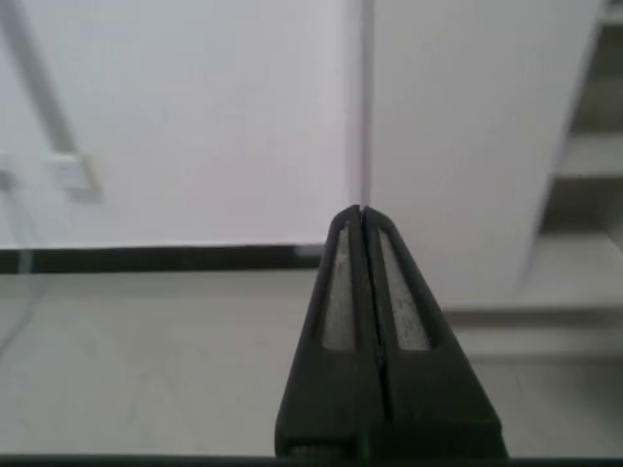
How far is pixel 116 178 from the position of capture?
74.1 centimetres

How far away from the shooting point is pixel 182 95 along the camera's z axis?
66.7 cm

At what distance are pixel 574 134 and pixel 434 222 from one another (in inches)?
11.62

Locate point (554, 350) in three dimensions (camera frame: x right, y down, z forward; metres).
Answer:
(0.399, 0.193, 0.670)

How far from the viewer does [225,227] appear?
0.786 m

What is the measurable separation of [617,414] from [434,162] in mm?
480

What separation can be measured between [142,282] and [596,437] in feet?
2.597

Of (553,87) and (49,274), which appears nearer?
(553,87)

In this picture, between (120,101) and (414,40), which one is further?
(120,101)

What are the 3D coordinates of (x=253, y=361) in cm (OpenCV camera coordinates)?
(-9.2, 20.4, 67.6)

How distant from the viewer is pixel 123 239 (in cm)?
80.4

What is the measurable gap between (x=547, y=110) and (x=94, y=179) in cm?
69.9

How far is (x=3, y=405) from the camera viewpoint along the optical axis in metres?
0.642

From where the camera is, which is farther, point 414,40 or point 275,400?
point 275,400

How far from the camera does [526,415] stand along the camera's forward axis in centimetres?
59.6

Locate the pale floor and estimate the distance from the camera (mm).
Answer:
[147,350], 702 mm

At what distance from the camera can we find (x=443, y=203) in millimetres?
498

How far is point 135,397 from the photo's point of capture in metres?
0.638
